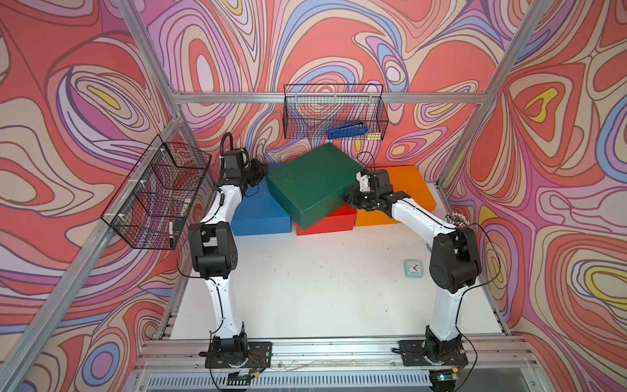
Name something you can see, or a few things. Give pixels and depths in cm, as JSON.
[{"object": "small mint green clock", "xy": [413, 270], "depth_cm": 91.1}, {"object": "blue stapler in basket", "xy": [348, 129], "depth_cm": 83.1}]
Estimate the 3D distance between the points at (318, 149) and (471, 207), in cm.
70.9
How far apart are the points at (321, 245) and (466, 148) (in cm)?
77.8
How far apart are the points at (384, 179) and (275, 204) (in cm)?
46.6
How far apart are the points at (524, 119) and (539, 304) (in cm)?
57.8
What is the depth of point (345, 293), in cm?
88.3
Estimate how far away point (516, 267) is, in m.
0.79
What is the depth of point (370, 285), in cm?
90.1
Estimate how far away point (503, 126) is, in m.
0.85
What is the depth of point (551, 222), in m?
0.68
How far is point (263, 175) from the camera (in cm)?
90.4
